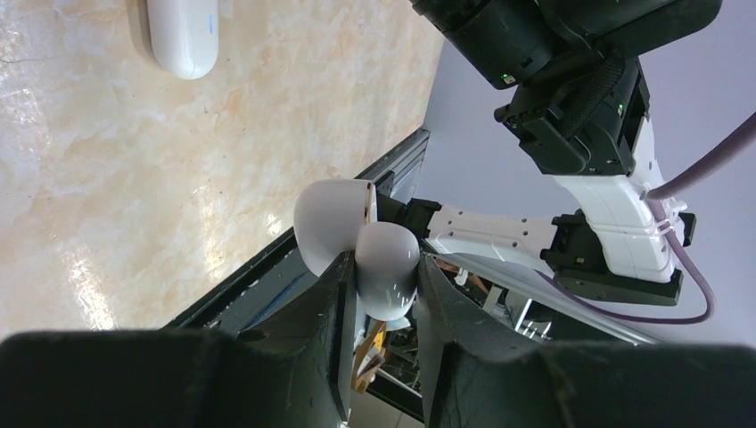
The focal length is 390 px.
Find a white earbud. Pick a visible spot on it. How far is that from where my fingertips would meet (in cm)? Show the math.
Where the fingertips would meet: pixel (384, 264), depth ≈ 14.9 cm
White earbud: pixel (387, 251), depth ≈ 12.4 cm
Forward = object depth − fingertip depth = 12.4 − 14.9 = -2.5 cm
Right of the fingertips ≈ 0.1 cm
Down from the fingertips ≈ -0.7 cm
Total distance = √(forward² + right² + down²) = √((-2.5)² + 0.1² + (-0.7)²) = 2.6 cm
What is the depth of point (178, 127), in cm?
26.2
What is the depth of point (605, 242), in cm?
35.3
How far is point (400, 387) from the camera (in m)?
4.496
